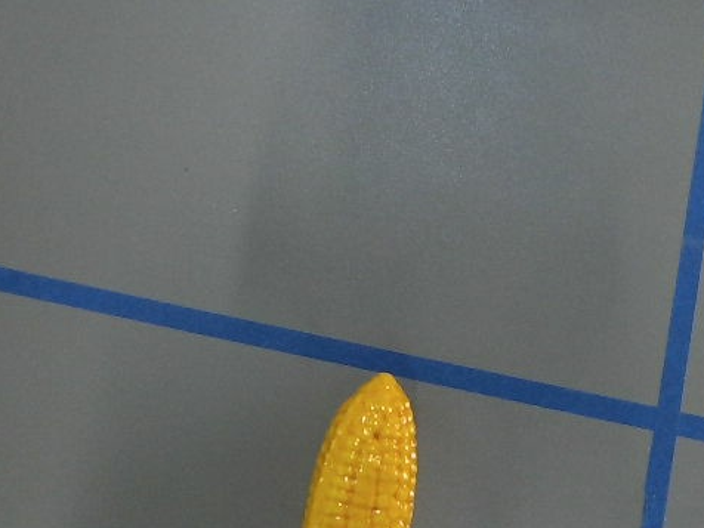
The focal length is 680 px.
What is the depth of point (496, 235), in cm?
29.7
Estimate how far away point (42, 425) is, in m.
0.279
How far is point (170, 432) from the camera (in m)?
0.281
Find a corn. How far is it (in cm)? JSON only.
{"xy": [357, 524], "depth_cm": 24.3}
